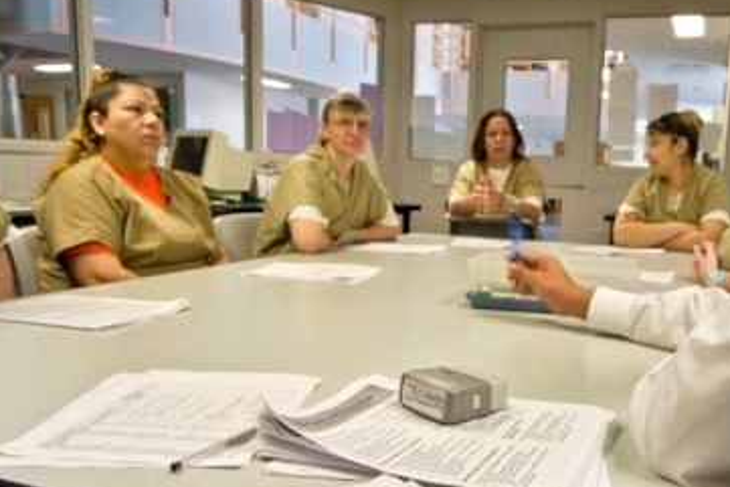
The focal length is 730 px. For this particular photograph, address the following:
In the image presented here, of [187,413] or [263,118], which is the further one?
[263,118]

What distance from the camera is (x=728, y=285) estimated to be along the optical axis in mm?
1594

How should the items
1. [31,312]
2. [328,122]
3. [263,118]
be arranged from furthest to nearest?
1. [263,118]
2. [328,122]
3. [31,312]

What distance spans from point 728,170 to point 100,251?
4.86 metres

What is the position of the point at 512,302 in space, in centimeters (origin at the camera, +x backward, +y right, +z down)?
(-146, 30, 12)

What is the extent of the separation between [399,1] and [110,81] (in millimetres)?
4392

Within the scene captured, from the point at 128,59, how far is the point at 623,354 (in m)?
4.29

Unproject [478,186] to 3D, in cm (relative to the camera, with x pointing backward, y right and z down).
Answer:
(-396, 62, -30)

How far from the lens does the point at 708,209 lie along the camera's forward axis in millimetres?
3239

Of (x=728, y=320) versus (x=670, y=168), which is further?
(x=670, y=168)

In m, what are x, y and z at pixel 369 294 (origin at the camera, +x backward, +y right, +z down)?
(-1.66, 0.01, 0.12)

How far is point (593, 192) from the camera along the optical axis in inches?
230

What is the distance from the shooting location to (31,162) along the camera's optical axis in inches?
163

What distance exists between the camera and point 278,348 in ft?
3.80

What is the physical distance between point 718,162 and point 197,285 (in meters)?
4.90

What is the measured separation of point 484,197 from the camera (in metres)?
3.83

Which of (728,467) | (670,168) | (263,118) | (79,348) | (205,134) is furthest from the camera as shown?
(263,118)

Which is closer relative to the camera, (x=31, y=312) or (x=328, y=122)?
(x=31, y=312)

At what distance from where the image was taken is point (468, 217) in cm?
374

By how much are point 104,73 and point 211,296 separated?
104 cm

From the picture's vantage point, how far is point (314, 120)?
19.3 feet

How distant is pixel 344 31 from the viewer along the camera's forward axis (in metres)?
6.09

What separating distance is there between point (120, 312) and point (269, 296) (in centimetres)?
34
